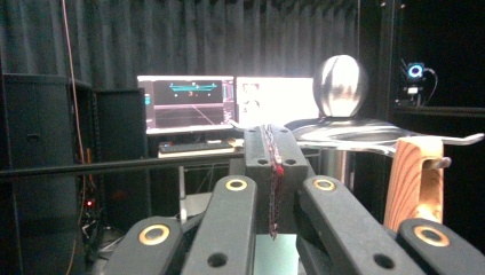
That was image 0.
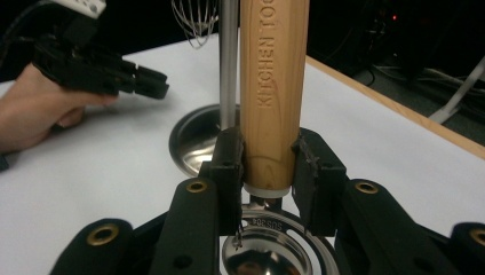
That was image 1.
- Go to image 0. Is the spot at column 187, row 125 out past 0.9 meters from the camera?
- Yes
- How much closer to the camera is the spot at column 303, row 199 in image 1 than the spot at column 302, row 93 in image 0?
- 1.71 meters
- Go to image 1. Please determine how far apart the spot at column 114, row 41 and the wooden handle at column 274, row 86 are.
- 1.27 meters
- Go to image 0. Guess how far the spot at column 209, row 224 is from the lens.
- 0.06 meters
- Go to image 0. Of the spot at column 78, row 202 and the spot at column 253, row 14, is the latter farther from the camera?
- Yes
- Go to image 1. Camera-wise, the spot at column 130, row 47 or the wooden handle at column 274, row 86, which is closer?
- The wooden handle at column 274, row 86
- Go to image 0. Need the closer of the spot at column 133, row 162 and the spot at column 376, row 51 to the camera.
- The spot at column 133, row 162
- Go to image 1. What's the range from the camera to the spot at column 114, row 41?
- 1.13 meters
